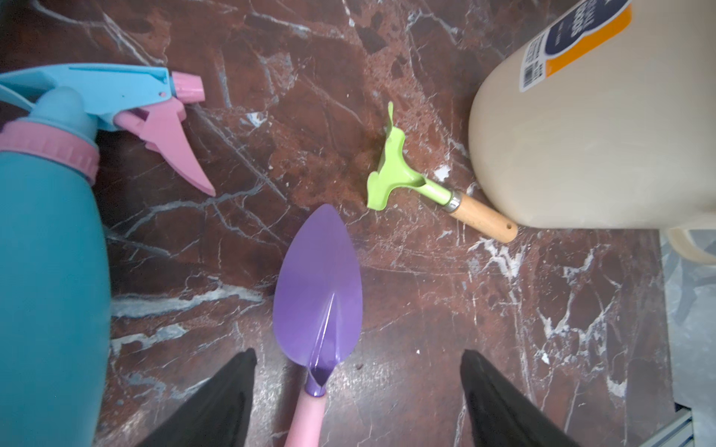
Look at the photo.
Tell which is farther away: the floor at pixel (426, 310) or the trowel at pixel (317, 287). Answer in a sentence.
The floor is the more distant one.
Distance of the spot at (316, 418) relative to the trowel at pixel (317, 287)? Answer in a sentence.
That's roughly 7.4 centimeters.
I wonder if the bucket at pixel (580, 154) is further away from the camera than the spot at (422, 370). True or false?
False.
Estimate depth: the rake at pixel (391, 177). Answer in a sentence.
The depth is 21.1 centimeters.
